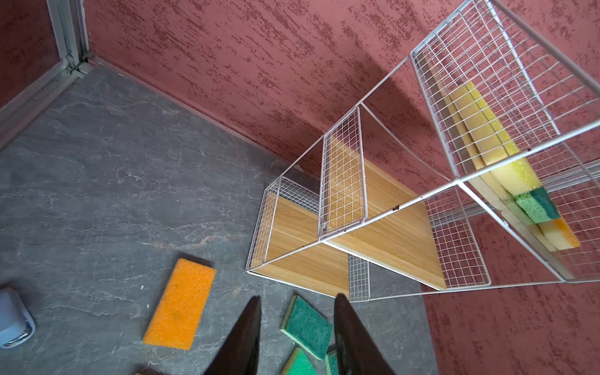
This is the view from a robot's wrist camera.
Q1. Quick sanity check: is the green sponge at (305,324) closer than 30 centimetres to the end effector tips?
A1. No

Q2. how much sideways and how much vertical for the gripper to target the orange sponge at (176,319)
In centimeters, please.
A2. 18.8 centimetres left / 23.6 centimetres down

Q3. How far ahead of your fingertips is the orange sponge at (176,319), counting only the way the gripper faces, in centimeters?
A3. Roughly 15.0 centimetres

